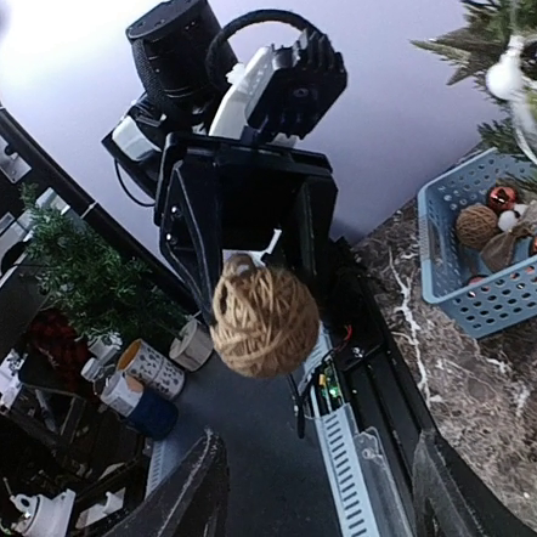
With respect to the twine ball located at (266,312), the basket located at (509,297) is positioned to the right in the frame.
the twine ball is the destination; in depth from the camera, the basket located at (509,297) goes closer
